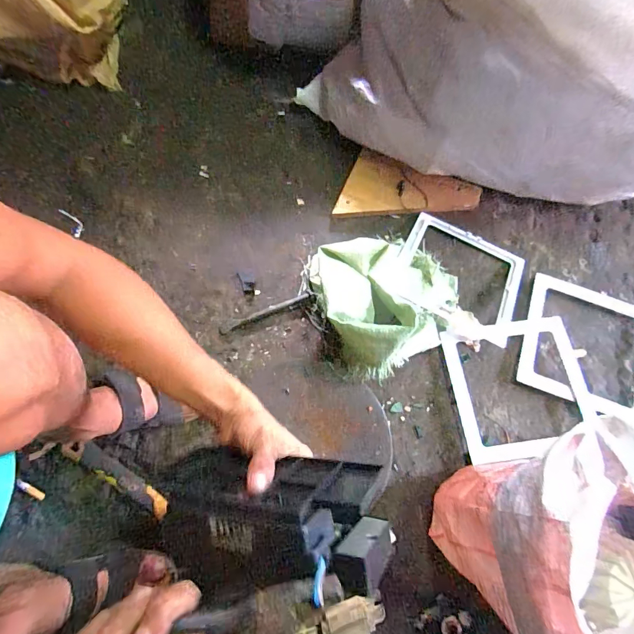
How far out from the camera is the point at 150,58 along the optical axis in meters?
0.889

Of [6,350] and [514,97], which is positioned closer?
[6,350]

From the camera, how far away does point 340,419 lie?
24.16 inches

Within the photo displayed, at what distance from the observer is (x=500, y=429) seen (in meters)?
0.640

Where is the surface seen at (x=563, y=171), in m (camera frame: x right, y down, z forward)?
(0.432, -0.256, 0.693)

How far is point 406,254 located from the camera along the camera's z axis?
0.707 metres

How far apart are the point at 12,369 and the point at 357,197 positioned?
2.155 feet

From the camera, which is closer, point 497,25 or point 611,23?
point 611,23

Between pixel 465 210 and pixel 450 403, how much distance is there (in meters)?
0.383

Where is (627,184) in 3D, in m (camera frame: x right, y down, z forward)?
(0.559, -0.239, 0.710)

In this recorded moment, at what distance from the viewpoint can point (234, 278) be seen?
2.297 feet

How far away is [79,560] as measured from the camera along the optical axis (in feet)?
1.772

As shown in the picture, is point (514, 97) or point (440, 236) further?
point (440, 236)

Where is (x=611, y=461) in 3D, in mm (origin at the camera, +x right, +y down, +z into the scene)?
(310, 152, 416)

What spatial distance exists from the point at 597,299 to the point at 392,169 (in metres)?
0.454

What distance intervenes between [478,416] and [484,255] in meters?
0.303

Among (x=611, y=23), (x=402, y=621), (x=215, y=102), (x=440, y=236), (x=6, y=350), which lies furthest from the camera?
(x=215, y=102)

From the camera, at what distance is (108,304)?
1.125ft

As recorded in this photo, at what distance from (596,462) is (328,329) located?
1.351 ft

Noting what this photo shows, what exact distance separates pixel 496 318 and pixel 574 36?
1.342 ft

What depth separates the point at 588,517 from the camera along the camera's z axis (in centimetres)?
35.0

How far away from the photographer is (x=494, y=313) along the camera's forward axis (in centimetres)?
70.1

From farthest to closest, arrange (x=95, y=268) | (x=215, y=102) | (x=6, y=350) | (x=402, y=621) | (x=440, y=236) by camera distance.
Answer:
1. (x=215, y=102)
2. (x=440, y=236)
3. (x=402, y=621)
4. (x=95, y=268)
5. (x=6, y=350)
